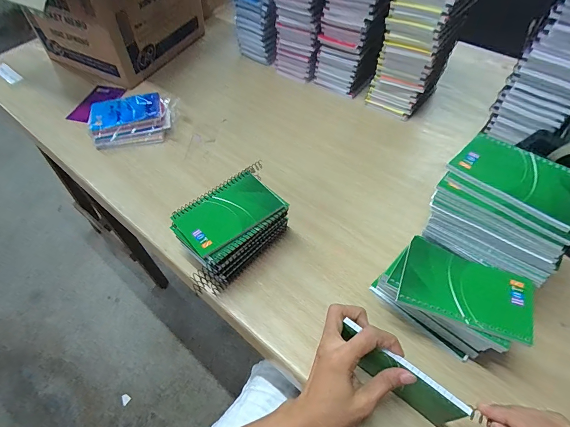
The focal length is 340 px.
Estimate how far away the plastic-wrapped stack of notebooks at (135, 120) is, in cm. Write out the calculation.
Endpoints: (87, 125), (171, 115)
Real size ≈ 16.3 cm
Size in the image = √((171 - 87)² + (125 - 115)²) = 85 px
Depth = focal length · real size / size in the image = 340 · 16.3 / 85 = 65.2 cm
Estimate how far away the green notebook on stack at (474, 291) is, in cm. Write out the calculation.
Endpoints: (403, 266), (533, 317)
Real size ≈ 15.4 cm
Size in the image = √((533 - 403)² + (317 - 266)²) = 140 px
Depth = focal length · real size / size in the image = 340 · 15.4 / 140 = 37.4 cm
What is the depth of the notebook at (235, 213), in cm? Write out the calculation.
Endpoints: (180, 241), (268, 188)
Real size ≈ 13.7 cm
Size in the image = √((268 - 180)² + (241 - 188)²) = 103 px
Depth = focal length · real size / size in the image = 340 · 13.7 / 103 = 45.2 cm
